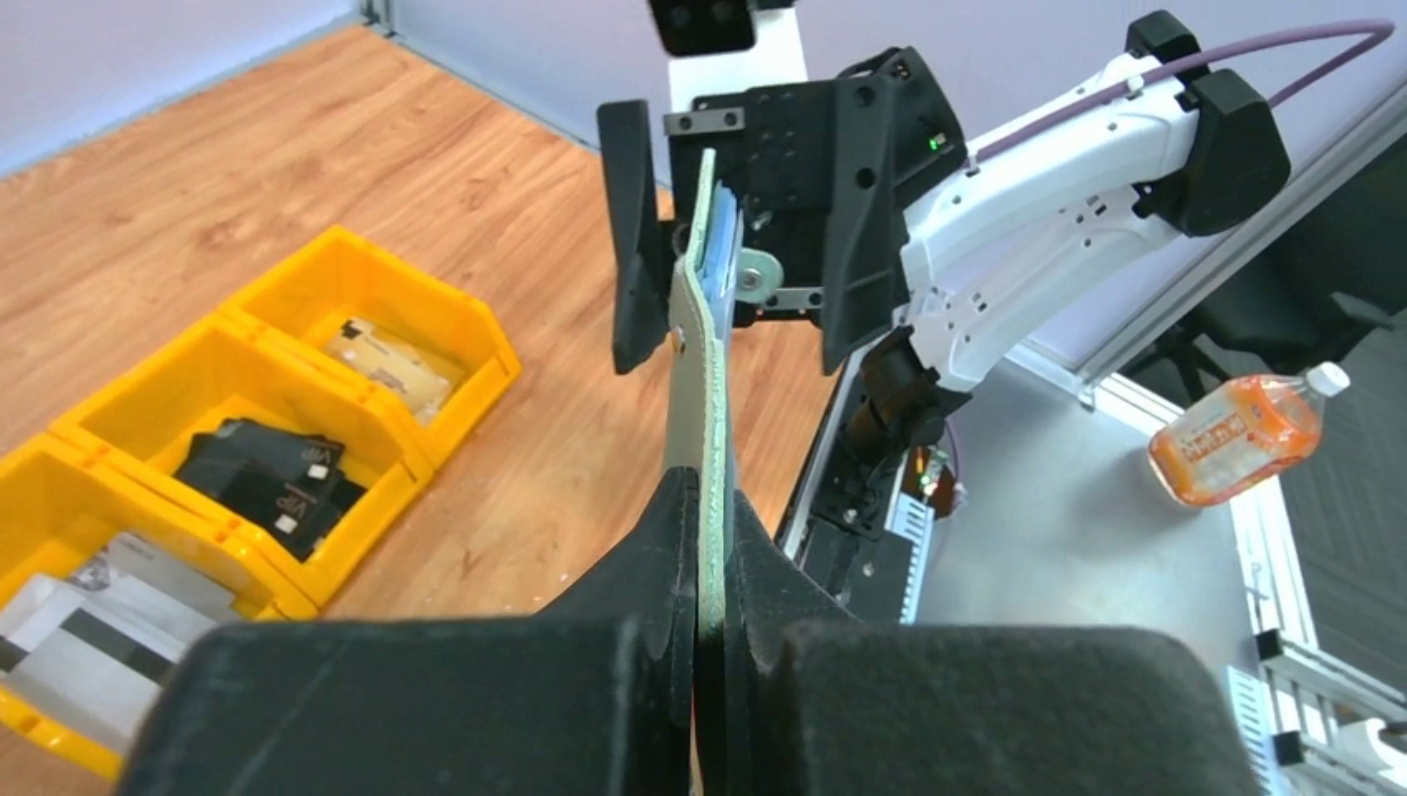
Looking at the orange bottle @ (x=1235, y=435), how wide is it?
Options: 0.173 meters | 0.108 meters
0.108 meters

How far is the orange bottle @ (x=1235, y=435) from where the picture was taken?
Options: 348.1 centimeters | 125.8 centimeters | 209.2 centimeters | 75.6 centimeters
75.6 centimeters

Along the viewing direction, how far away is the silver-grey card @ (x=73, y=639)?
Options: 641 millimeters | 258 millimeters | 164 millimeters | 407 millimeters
407 millimeters

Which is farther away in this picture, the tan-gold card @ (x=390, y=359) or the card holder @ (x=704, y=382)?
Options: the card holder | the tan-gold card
the tan-gold card

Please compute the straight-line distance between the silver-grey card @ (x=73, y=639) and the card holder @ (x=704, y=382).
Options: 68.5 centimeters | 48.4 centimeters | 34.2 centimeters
48.4 centimeters

